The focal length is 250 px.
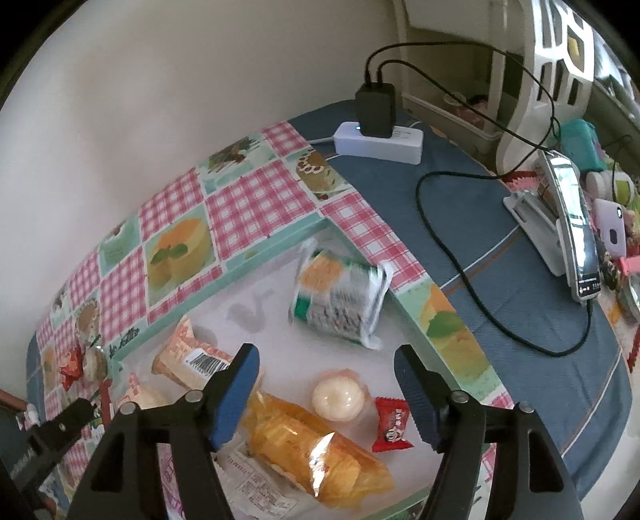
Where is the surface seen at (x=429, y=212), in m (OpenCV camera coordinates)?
(0.108, -0.072, 0.231)

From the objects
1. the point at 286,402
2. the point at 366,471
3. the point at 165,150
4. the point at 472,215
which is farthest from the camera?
the point at 165,150

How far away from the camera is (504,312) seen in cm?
17.2

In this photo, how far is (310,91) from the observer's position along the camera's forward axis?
34.4cm

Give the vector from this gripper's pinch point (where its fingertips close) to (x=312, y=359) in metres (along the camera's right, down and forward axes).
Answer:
(-0.011, 0.024, 0.057)

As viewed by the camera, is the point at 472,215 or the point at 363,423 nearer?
the point at 363,423

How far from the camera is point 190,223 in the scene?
29.0 centimetres

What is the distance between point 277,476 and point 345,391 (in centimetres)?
8.6

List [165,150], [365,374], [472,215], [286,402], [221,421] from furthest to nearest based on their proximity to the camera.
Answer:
[165,150] → [472,215] → [365,374] → [286,402] → [221,421]

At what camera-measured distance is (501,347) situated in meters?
0.161

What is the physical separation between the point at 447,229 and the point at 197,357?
0.253 m

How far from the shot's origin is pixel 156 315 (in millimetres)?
240

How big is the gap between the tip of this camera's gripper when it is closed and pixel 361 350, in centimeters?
6.2

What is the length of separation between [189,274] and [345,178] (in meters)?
0.214

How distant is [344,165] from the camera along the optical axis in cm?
28.6

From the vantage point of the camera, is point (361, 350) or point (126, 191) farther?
point (126, 191)

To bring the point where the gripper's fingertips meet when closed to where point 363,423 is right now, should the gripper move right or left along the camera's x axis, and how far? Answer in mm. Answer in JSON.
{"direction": "right", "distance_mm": 27}

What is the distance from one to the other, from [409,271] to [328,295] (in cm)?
8.4

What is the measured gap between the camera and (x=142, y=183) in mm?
317

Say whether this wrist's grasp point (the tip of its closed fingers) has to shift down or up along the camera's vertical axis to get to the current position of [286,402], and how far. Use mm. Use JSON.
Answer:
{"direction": "down", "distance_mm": 39}

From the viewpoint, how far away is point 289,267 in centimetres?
22.7

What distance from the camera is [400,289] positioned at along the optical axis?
0.200 metres

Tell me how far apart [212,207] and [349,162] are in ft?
0.616

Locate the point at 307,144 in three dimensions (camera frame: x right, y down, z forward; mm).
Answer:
(-25, -199, 315)

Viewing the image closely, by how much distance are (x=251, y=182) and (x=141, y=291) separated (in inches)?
8.21

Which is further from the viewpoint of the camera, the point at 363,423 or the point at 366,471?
the point at 363,423

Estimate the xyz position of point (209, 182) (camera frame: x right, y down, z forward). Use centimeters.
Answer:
(-17.0, -14.7, 31.3)
